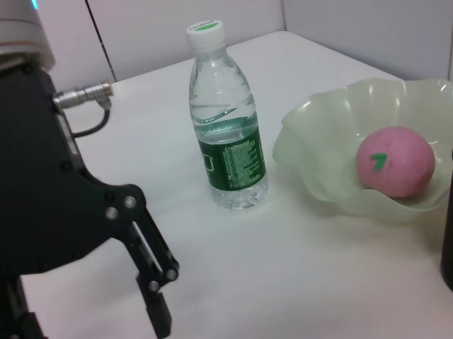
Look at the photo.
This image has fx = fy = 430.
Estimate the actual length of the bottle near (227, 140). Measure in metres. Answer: Approximately 0.178 m
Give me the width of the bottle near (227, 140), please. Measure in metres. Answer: Approximately 0.058 m
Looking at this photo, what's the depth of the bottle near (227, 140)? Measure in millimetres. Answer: Approximately 378 mm
